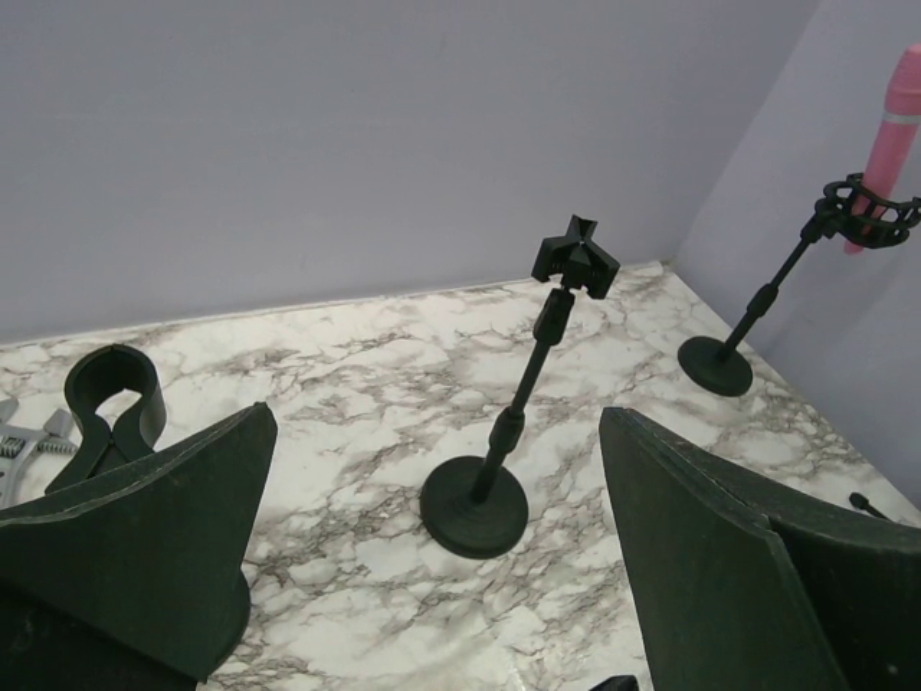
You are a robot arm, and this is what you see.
How far forward is the short black stand seen at (471, 500), measured from the fingertips along where the gripper points? 16.1 centimetres
How far do I need to slide sideways to line up with the short black stand seen at (471, 500)? Right 1.3 centimetres
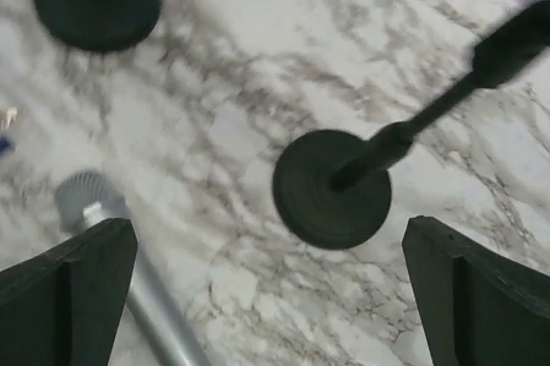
How far forward is the grey microphone, measured from the fingertips along where the gripper points? 14.6 centimetres
How far do I need to slide sideways to line up with the grey microphone? Left 15.3 centimetres
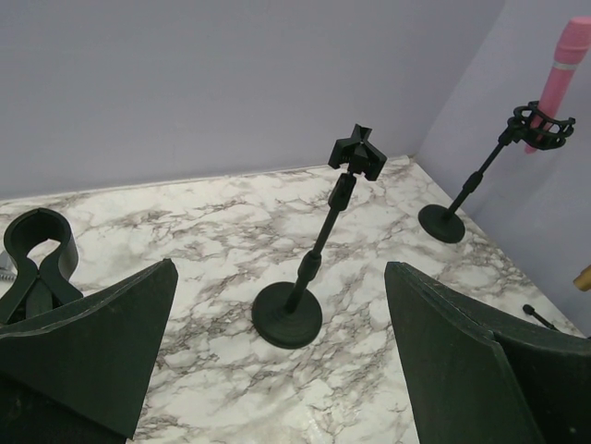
How far forward is the short black stand seen at (286, 310), measured from the fingertips along where the gripper points? 16.9 centimetres
